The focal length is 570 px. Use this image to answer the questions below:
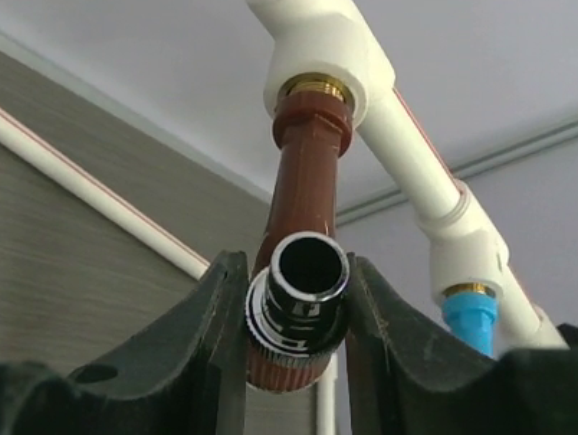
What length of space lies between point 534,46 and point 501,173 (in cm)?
26.4

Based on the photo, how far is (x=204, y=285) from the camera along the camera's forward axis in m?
0.118

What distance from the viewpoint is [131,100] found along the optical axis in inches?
28.01

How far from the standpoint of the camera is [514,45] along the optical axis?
2.298ft

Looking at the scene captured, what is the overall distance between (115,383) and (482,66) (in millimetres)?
750

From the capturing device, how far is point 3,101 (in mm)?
559

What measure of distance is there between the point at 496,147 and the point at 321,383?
47.0 centimetres

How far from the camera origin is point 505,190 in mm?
909

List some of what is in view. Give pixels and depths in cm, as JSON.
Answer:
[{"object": "blue stub", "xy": [470, 319], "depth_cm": 28.3}, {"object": "white tee", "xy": [322, 30], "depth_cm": 19.9}]

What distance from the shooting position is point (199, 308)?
10.5 centimetres

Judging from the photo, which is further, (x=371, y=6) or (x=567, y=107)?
(x=567, y=107)

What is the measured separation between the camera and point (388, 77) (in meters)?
0.224

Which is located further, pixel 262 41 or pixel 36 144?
pixel 262 41

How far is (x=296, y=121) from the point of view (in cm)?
19.1

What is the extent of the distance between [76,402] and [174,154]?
2.429 feet

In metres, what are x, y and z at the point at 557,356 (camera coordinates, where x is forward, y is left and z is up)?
(0.035, -0.017, -0.009)

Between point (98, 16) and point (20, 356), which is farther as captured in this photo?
point (98, 16)

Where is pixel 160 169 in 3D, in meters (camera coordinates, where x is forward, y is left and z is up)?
(0.725, 0.163, 0.062)
